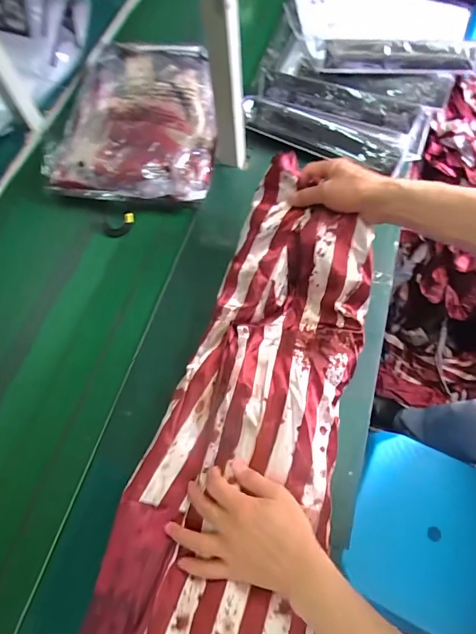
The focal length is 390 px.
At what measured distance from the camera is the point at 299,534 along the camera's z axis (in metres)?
0.397

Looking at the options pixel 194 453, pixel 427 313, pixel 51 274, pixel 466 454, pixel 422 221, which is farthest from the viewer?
pixel 427 313

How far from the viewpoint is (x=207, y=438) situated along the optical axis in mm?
501

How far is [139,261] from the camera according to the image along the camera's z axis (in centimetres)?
70.1

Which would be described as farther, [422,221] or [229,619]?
[422,221]

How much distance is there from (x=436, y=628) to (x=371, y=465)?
0.262 m

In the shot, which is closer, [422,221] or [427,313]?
[422,221]

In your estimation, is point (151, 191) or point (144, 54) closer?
point (151, 191)

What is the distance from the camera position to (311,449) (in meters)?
0.470

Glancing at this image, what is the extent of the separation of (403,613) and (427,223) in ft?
2.138

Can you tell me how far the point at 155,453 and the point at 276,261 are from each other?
12.08 inches

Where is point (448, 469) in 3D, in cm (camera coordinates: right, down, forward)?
(39.6, 28.6, 73.3)

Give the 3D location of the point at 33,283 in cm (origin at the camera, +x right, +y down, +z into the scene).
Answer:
(-35.2, -5.8, 67.1)

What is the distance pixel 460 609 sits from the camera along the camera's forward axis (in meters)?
0.649

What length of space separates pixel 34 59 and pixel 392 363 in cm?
123.7

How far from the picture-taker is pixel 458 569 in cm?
67.5

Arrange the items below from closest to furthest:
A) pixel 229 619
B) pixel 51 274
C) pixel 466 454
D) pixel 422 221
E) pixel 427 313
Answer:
pixel 229 619
pixel 422 221
pixel 51 274
pixel 466 454
pixel 427 313

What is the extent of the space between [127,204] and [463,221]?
534 millimetres

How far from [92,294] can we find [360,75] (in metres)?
0.652

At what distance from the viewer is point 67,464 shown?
59.8 centimetres

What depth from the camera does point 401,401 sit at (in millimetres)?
1225

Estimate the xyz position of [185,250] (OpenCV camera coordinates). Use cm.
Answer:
(-8.5, -10.8, 63.7)

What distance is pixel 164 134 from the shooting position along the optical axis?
69.5 centimetres
